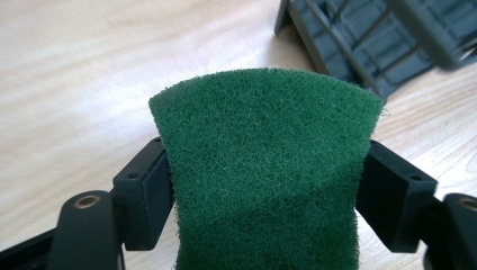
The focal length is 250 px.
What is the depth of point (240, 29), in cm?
19.9
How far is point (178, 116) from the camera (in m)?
0.07
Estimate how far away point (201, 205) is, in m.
0.07
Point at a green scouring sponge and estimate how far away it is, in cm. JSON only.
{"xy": [266, 129], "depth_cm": 7.1}
